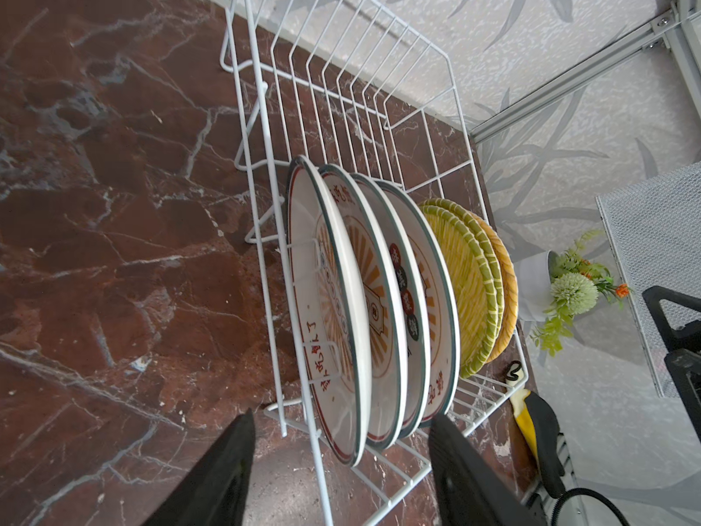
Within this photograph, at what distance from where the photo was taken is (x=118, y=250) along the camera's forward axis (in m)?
0.224

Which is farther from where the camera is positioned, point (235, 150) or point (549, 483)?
point (549, 483)

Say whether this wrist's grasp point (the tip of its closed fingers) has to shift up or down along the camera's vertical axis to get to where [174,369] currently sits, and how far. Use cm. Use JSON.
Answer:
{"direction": "down", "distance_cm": 2.9}

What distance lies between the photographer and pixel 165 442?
21.8cm

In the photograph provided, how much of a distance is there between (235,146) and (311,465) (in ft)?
1.031

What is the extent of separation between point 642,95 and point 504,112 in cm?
25.0

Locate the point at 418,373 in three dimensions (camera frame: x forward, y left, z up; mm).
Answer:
(170, -38, -59)

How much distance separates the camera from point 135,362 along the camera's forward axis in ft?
0.711

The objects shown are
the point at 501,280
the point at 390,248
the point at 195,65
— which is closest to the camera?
the point at 390,248

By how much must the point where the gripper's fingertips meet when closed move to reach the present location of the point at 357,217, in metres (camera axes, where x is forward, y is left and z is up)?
(0.081, -0.007, 0.076)

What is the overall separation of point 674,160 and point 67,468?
0.943 metres

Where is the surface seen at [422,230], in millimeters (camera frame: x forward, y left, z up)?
(189, -45, 19)

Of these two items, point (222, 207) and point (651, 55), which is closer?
point (222, 207)

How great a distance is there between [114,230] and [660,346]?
77.8cm

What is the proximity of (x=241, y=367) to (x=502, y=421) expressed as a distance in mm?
505

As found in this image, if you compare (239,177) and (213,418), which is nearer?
(213,418)

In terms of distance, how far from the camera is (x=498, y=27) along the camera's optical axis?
522 millimetres

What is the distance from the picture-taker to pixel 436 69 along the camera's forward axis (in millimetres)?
585

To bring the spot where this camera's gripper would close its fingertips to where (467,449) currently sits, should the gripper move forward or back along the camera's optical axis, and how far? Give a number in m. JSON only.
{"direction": "back", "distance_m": 0.020}

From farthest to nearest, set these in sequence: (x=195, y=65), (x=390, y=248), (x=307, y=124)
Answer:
(x=307, y=124) > (x=195, y=65) > (x=390, y=248)

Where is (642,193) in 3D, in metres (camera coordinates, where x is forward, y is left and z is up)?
(0.567, -0.546, 0.121)

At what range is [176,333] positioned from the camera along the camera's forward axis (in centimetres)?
23.9

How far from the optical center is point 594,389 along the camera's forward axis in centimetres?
66.9

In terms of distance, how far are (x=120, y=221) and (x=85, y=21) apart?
0.168 meters

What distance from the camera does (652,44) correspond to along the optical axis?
0.581 metres

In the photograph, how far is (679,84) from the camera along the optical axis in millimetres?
570

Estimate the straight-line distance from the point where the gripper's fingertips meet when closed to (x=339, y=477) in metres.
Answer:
0.264
